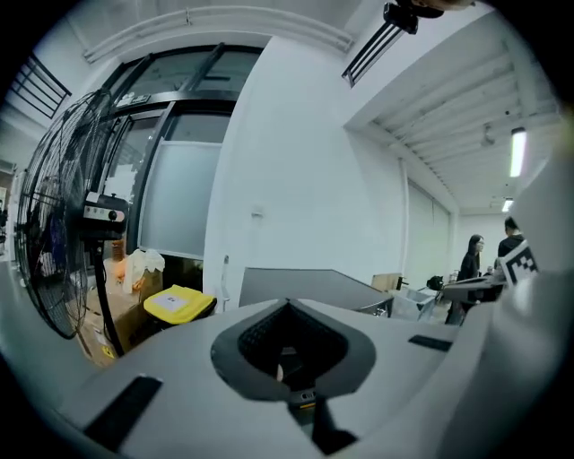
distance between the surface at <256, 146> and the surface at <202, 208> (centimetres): 77.3
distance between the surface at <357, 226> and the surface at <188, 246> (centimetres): 167.5
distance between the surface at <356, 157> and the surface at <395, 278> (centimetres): 151.1
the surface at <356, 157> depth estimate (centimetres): 124.4
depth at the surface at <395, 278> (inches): 53.0
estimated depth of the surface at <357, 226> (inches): 48.6
